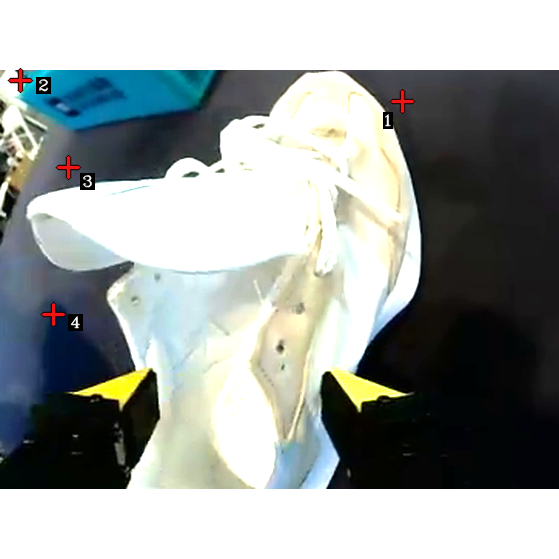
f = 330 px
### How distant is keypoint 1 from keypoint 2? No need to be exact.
about 303 centimetres

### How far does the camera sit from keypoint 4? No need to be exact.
about 36 centimetres

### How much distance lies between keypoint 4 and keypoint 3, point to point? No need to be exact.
about 26 centimetres

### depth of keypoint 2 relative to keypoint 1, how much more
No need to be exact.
about 144 centimetres

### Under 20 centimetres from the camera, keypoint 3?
no

